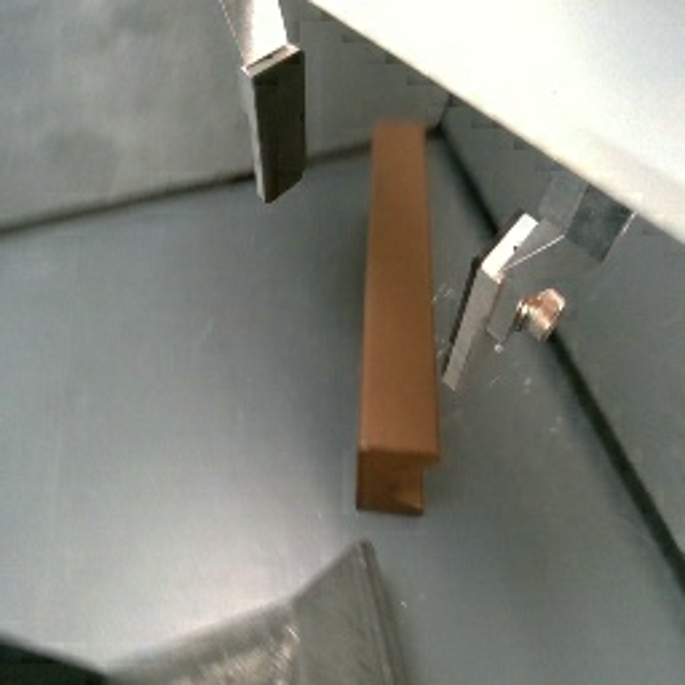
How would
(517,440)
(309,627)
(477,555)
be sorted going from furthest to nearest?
(517,440) > (477,555) > (309,627)

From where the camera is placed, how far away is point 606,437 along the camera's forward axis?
0.195 meters

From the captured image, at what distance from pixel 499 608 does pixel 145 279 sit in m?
0.223

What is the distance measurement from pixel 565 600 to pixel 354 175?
0.717 ft

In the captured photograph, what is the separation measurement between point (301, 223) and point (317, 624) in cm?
17.8

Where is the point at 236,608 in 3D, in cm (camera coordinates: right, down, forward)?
(-3.9, 7.9, 16.6)

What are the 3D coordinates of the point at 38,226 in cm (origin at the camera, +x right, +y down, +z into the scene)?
(-19.2, -5.8, 26.9)

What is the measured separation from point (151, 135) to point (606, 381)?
278mm

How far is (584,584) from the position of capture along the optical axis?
166mm

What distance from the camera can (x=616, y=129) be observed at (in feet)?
0.202

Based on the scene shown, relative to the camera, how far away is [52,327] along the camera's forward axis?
233 mm

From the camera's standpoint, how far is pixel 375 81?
284mm

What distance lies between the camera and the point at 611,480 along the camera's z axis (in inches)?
7.29

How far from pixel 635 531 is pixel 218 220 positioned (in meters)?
0.253

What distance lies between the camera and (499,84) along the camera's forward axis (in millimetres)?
71

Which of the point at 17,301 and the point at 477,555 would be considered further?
the point at 17,301

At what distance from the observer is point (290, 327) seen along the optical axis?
22.9 centimetres

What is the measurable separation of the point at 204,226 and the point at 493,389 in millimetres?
188

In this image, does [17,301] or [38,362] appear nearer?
[38,362]

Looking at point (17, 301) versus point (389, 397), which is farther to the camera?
point (17, 301)

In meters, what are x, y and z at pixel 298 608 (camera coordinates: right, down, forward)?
(-0.014, 0.074, 0.157)

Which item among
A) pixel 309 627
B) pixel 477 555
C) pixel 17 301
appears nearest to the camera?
pixel 309 627

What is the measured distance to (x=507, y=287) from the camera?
10.5cm
